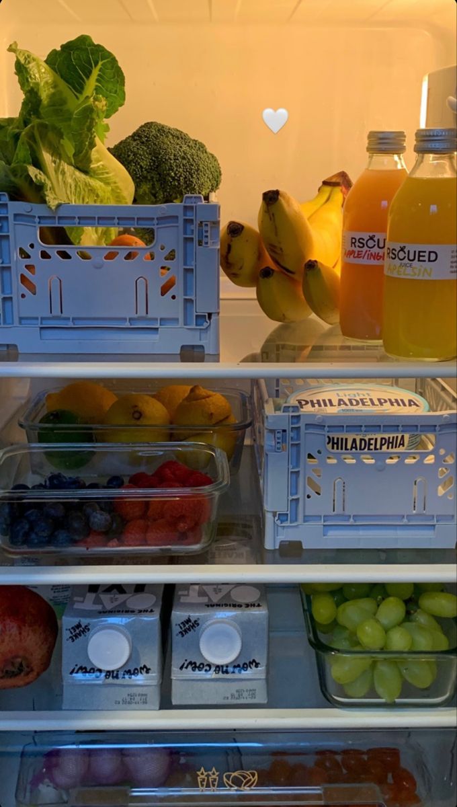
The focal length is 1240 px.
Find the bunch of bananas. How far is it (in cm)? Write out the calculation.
Position in the image: (292, 253)
Edge pixels: (266, 313), (340, 171)
Span in pixels = √((340 - 266)² + (313 - 171)²) = 160 px
True span ≈ 12.5 cm
Distance from the camera = focal length · true span / span in pixels = 1240 · 12.5 / 160 = 96.9 cm
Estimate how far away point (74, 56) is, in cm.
91.1
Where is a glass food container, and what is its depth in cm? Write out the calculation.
Position in the image: (148, 432)
Edge pixels: (19, 424), (249, 427)
Span in pixels = √((249 - 19)² + (427 - 424)²) = 230 px
True span ≈ 18.7 cm
Distance from the camera = focal length · true span / span in pixels = 1240 · 18.7 / 230 = 100.8 cm
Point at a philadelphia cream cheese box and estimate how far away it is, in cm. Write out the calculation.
Position in the image: (363, 409)
Edge pixels: (287, 401), (412, 422)
Span in pixels = √((412 - 287)² + (422 - 401)²) = 127 px
True span ≈ 9.8 cm
Distance from the camera = focal length · true span / span in pixels = 1240 · 9.8 / 127 = 95.7 cm
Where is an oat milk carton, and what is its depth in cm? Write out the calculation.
Position in the image: (112, 647)
Edge pixels: (107, 709), (118, 586)
Span in pixels = √((118 - 107)² + (709 - 586)²) = 123 px
True span ≈ 9.4 cm
Distance from the camera = focal length · true span / span in pixels = 1240 · 9.4 / 123 = 94.8 cm
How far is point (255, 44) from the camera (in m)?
1.050
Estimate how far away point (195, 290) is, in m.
0.887
